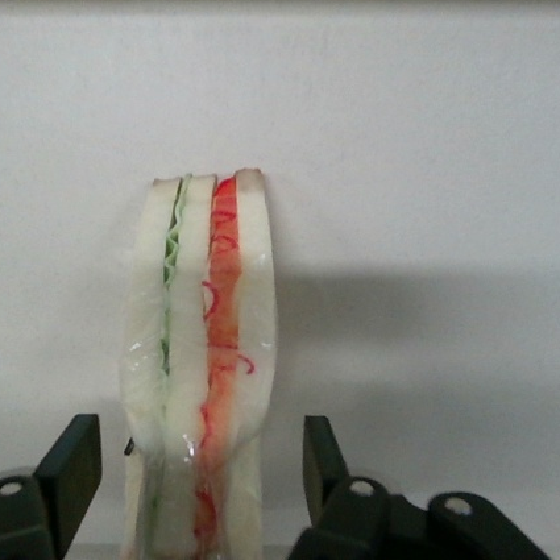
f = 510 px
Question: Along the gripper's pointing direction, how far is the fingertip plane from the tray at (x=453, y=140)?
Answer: About 0.063 metres

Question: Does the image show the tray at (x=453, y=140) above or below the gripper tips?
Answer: Above

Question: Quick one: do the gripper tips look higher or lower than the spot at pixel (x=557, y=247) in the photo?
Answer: Lower

